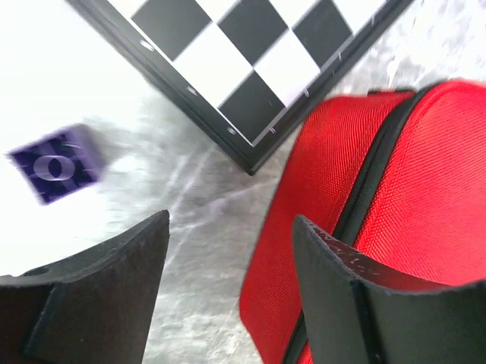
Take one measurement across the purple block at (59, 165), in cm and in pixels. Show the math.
Real span ≈ 3.1 cm
Edges: (46, 137), (71, 192)
Apparent span = √((71 - 46)² + (192 - 137)²) = 60 px
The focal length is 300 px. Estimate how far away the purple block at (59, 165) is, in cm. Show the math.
Distance from the camera = focal length × real span / apparent span = 300 × 3.1 / 60 = 15.5 cm
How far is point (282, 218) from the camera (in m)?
0.22
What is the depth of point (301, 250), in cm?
12.3
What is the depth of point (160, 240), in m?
0.13
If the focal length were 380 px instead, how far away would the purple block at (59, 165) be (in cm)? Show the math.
Distance from the camera = focal length × real span / apparent span = 380 × 3.1 / 60 = 19.6 cm
